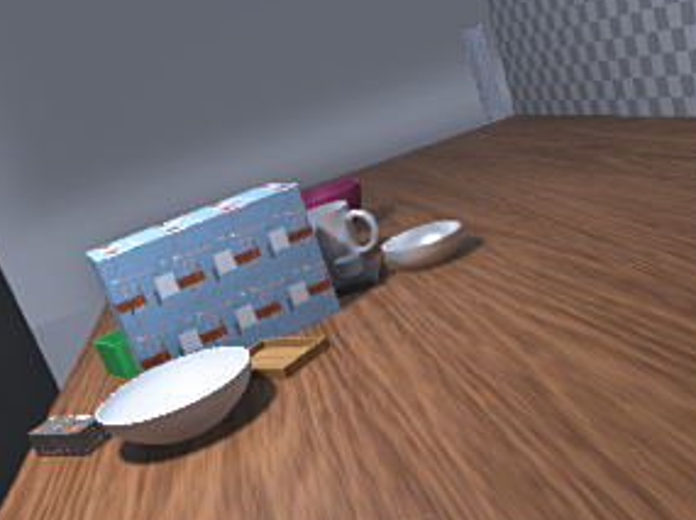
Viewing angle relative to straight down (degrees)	77
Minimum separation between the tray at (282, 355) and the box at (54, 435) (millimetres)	114
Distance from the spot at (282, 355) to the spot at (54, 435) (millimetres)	218
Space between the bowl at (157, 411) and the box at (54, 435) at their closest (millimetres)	18
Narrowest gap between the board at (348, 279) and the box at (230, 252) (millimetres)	9
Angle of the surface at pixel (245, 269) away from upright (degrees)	0
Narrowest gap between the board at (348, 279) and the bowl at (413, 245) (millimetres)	13
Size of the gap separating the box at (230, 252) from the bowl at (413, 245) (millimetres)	88
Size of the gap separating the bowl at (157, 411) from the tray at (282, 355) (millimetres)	18
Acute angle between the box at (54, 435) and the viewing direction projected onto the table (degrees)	54
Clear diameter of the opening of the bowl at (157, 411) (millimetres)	135
